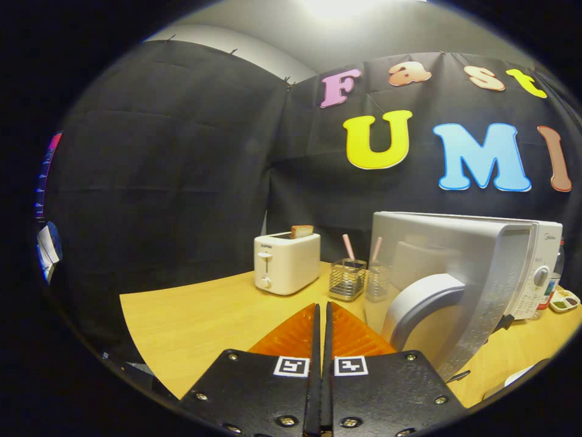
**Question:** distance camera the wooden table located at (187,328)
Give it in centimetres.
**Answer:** 28.4 cm or so.

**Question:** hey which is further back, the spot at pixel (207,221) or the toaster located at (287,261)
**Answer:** I think the spot at pixel (207,221).

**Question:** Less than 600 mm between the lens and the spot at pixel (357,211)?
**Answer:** no

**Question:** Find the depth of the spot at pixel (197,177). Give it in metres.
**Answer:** It's roughly 0.819 m from the lens.

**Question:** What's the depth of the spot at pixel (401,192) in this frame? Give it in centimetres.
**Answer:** Estimated at 61.9 cm.

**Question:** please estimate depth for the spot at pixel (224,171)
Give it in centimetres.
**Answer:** It's about 89.8 cm away.

